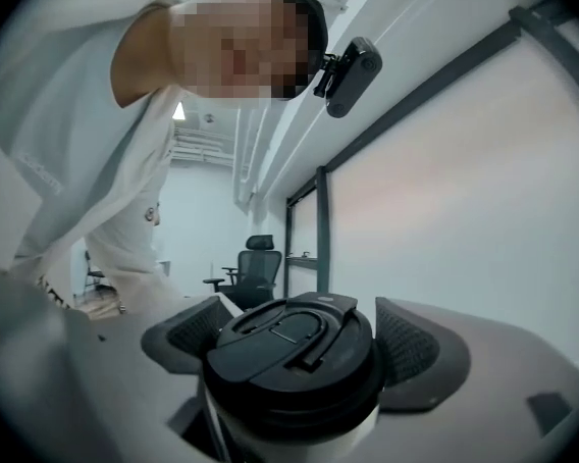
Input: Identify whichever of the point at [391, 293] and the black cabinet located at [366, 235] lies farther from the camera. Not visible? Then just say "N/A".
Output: N/A
Input: Order the point at [179, 153] and the point at [327, 146] by distance to the camera: which is closest?
Output: the point at [327, 146]
Input: Report the depth value at the point at [261, 131].
Output: around 1.17m
